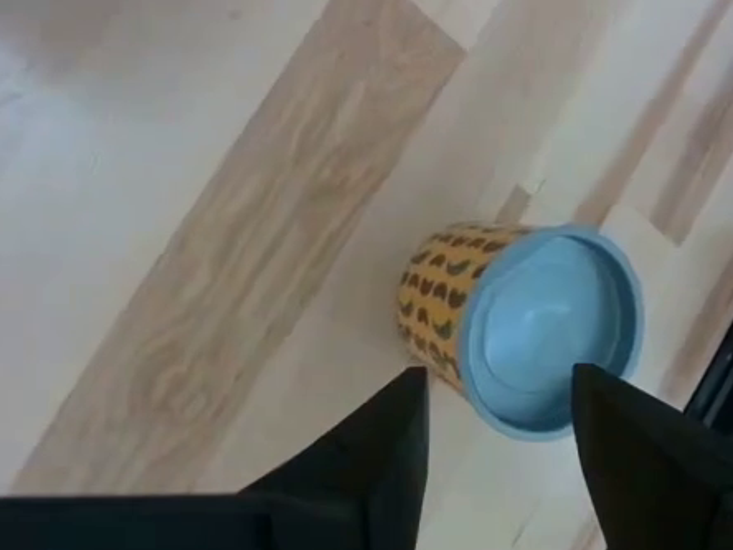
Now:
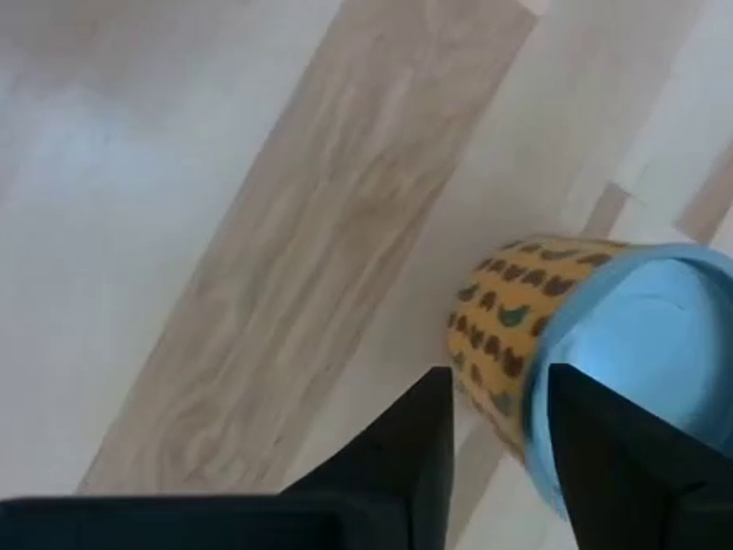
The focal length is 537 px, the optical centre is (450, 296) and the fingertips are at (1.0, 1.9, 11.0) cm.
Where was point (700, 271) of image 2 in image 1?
[588, 247]
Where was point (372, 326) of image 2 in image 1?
[325, 283]
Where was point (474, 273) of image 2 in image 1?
[423, 244]
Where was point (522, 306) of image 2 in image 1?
[463, 264]
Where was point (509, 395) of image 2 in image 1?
[450, 327]
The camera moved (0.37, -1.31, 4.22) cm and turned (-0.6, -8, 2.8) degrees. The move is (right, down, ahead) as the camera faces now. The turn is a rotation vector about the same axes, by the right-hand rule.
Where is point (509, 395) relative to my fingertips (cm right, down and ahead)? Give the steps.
Same point in image 1: (450, 327)
Lens distortion: small
Without the rotation = (450, 327) rotated by (0.6, 8, -2.8) degrees = (527, 320)
Shift in y = 320 − 395 = -75 px
Pixels from centre = 320 − 296 = 24 px
Depth = (focal length × move down − pixels from centre × move ahead) / shift = (537 × (-1.31) − 24 × 4.22) / (-75) = (-703.47 − 101.28) / (-75) = -804.75 / (-75) = 10.7 cm
Right of the camera = (x − centre x) × depth / focal length = (509 − 450) × 10.7 / 537 = 1.2 cm
Down from the camera = (y − centre y) × depth / focal length = (395 − 296) × 10.7 / 537 = 2.0 cm
From the fingertips = (right, down, depth) − fingertips = (1.2, 2.0, 10.7) − (1.0, 1.9, 11.0) = (0.2, 0.1, -0.3) cm
Between the fingers? yes
